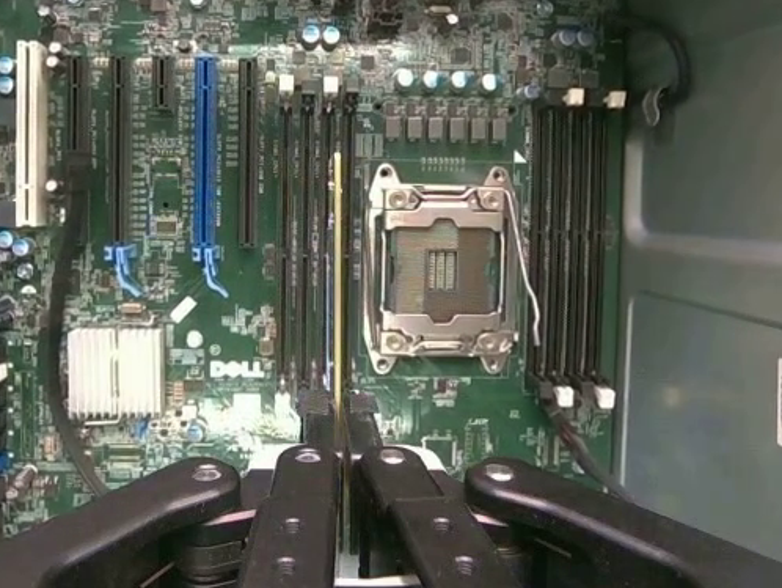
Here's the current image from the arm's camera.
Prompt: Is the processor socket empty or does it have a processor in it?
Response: The processor socket is empty.

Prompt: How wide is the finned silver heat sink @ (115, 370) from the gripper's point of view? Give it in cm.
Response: 4.6 cm

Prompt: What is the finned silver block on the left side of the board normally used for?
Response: It is used to draw heat away from a chip and keep it cool.

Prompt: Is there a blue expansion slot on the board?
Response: Yes, there is a blue slot among the darker ones.

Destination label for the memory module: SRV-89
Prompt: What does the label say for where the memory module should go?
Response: The label says the memory module should go to SRV-89.

